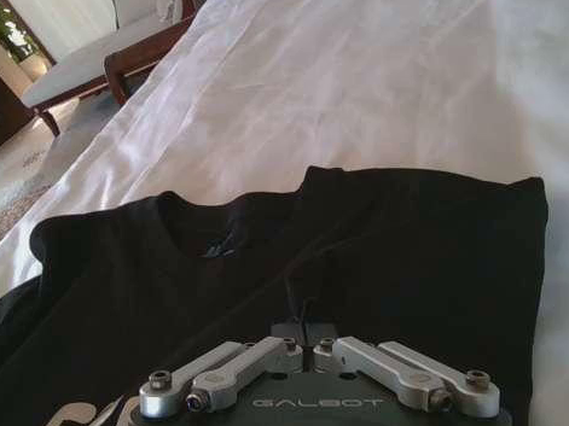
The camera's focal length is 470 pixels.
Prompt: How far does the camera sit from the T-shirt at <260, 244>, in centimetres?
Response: 35.5

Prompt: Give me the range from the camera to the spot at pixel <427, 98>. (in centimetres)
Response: 41.1

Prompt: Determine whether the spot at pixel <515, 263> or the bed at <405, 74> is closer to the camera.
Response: spot at pixel <515, 263>

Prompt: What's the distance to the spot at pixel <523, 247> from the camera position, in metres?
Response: 0.260

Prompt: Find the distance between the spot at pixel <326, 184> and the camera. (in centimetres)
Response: 36.7

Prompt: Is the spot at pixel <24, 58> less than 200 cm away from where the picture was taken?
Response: nope

